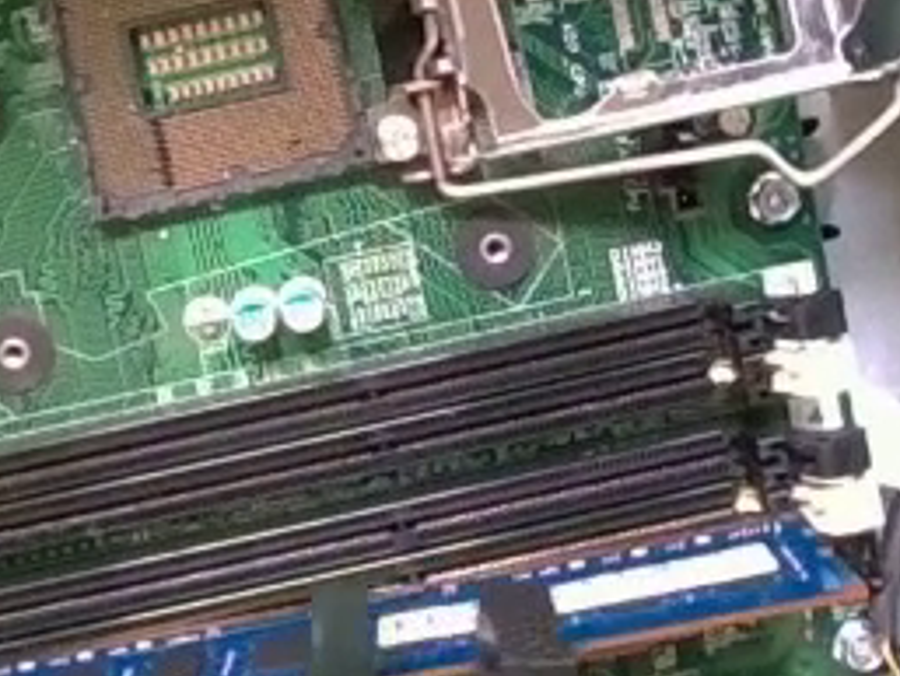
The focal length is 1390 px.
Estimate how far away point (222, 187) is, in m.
0.209
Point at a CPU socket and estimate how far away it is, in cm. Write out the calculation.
Position in the image: (208, 54)
Endpoints: (71, 86), (339, 33)
Apparent span = √((339 − 71)² + (86 − 33)²) = 273 px
Actual span ≈ 4.1 cm
Distance = focal length × actual span ÷ apparent span = 1390 × 4.1 ÷ 273 = 20.9 cm
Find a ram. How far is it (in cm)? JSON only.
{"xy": [660, 583], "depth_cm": 18.2}
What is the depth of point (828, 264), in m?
0.224
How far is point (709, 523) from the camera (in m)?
0.208
